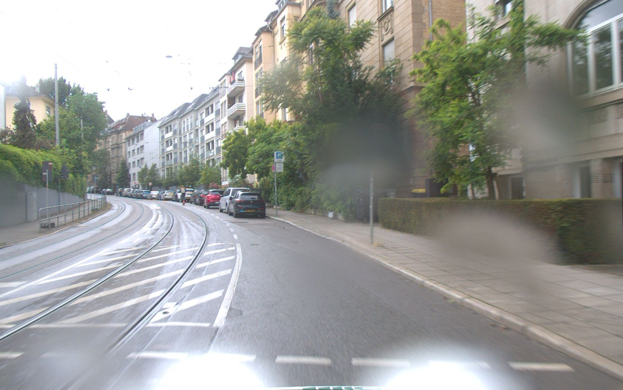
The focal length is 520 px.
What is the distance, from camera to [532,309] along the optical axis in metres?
6.44

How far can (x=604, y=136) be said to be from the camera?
1170 cm

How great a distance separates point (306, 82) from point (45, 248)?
15.5 metres

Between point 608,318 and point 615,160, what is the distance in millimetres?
6462

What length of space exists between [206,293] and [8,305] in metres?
3.02

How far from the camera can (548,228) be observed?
9683 mm

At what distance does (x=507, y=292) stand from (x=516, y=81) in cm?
890

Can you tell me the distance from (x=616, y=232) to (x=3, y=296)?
10.5 meters

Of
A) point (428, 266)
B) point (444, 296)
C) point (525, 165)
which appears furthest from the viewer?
point (525, 165)

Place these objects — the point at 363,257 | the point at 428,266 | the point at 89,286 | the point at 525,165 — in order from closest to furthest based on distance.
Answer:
the point at 89,286 < the point at 428,266 < the point at 363,257 < the point at 525,165

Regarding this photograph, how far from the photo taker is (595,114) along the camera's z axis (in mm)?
11875

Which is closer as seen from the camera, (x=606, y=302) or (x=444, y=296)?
(x=606, y=302)

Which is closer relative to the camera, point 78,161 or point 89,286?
point 89,286

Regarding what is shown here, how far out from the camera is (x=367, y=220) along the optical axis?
22.6m

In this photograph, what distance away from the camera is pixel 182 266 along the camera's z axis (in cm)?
1144

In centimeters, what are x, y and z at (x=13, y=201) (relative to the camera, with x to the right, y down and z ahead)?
(-1484, 43, 2567)

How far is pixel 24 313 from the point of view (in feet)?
25.7

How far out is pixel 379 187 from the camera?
84.1ft

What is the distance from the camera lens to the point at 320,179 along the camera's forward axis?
26531mm

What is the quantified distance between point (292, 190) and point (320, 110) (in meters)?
9.64

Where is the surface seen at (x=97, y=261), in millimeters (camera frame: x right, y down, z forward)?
(-5566, 1674, 13306)

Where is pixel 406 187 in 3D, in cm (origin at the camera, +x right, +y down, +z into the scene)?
(440, -22, 2558)
